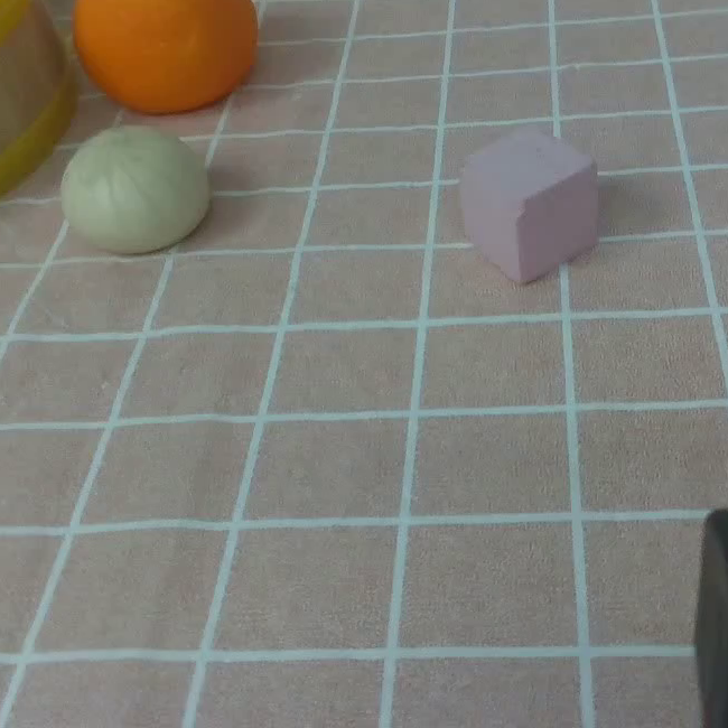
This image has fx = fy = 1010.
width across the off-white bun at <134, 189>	0.053 m.
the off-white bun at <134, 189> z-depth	0.369 m.
